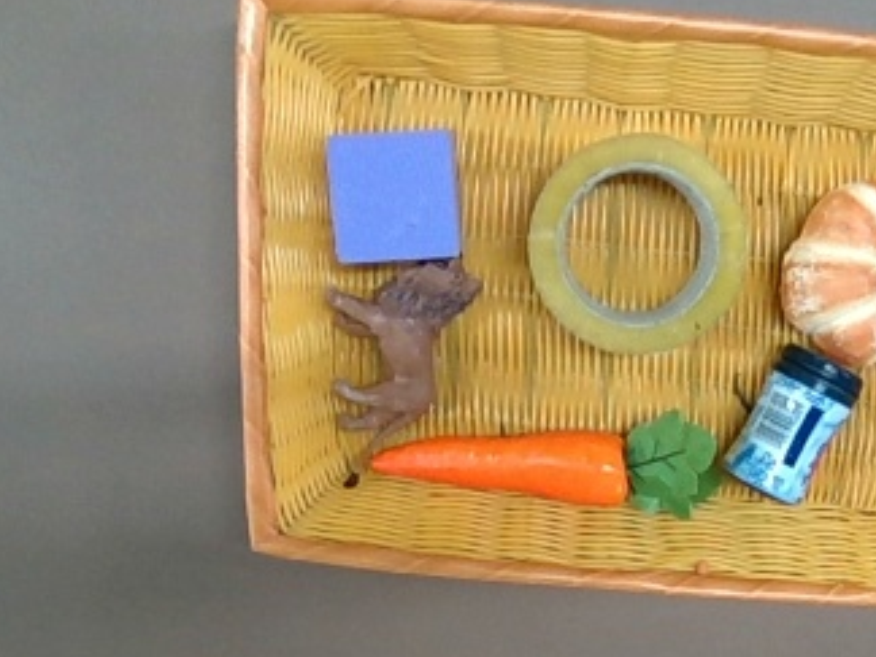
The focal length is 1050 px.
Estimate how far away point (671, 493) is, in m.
0.562
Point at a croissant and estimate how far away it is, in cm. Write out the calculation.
Pixel: (844, 301)
Opposite edges: (852, 184), (864, 365)
Size in pixels = sqrt((864 - 852)^2 + (365 - 184)^2) = 181 px
Real size: about 9.3 cm
Depth = focal length * real size / size in pixels = 1050 * 9.3 / 181 = 54.0 cm
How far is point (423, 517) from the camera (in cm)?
54.0
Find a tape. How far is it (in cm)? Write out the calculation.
Pixel: (682, 320)
Opposite edges: (528, 244), (747, 244)
Size in pixels = 747 - 528 = 219 px
Real size: about 11.3 cm
Depth = focal length * real size / size in pixels = 1050 * 11.3 / 219 = 54.2 cm
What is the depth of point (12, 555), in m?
0.593
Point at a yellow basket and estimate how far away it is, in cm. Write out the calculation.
Pixel: (801, 112)
Opposite edges: (600, 586), (648, 15)
Size in pixels = sqrt((648 - 600)^2 + (586 - 15)^2) = 573 px
Real size: about 27.6 cm
Depth = focal length * real size / size in pixels = 1050 * 27.6 / 573 = 50.6 cm
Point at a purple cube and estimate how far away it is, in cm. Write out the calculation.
Pixel: (393, 179)
Opposite edges: (389, 133), (398, 260)
Size in pixels = sqrt((398 - 389)^2 + (260 - 133)^2) = 127 px
Real size: about 6.0 cm
Depth = focal length * real size / size in pixels = 1050 * 6.0 / 127 = 49.6 cm
